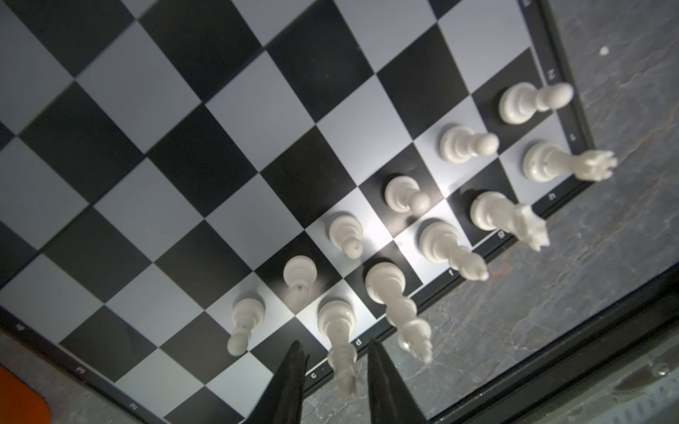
Prompt: My fingers vs the pawn at (300,273): how far apart, left to right (mm)?
Response: 16 millimetres to the left

Prompt: How far to the left or right of where the gripper is pointing is the board at (183,147) (mm)?
Response: 62 millimetres to the left

Prompt: Tell me whether the jaws would still fall short of the pawn at (300,273) once pushed 10 millimetres along their axis.
Response: yep

Prompt: How far off is the board at (183,147) from whoever took this picture (mm)?
Response: 98 millimetres

Prompt: In the wrist image, what vertical offset does the board at (183,147) have from the end effector's pointing axis (mm)?
Response: 67 millimetres up

